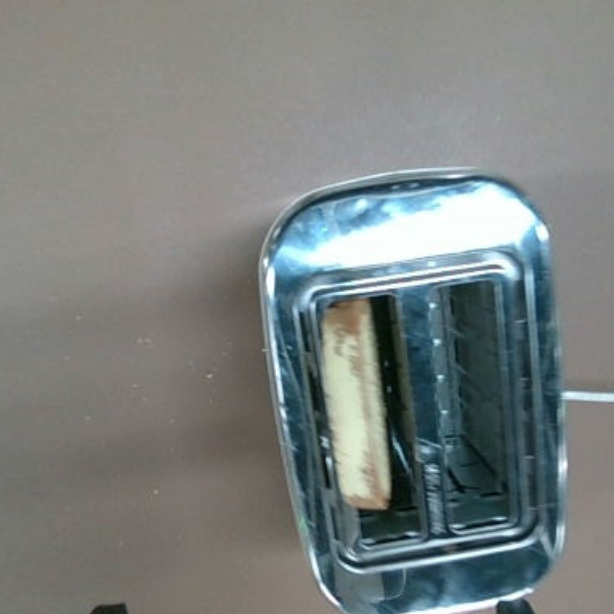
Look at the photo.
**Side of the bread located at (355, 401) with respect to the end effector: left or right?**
right

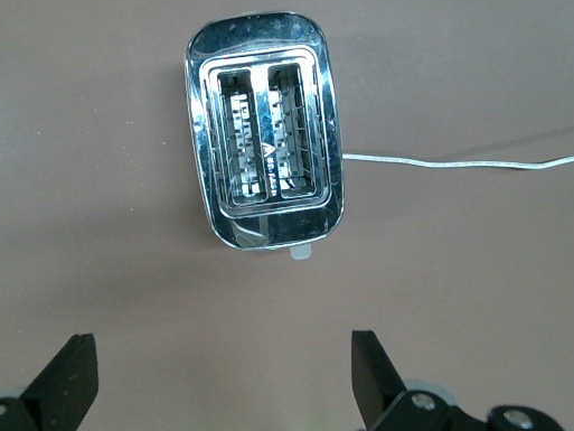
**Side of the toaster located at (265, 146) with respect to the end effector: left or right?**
right

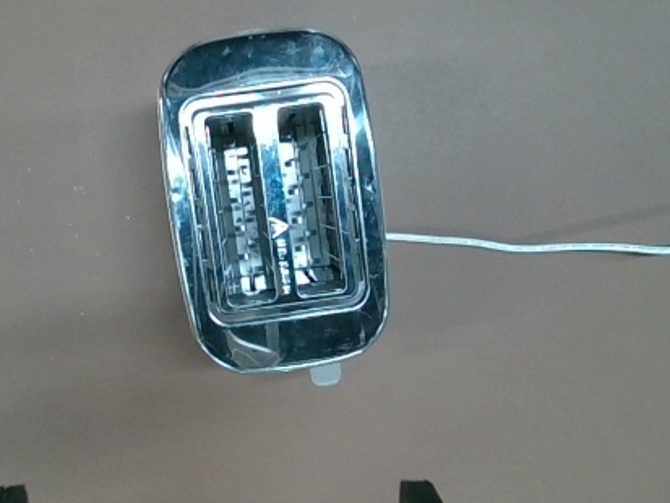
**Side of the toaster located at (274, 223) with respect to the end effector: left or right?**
right

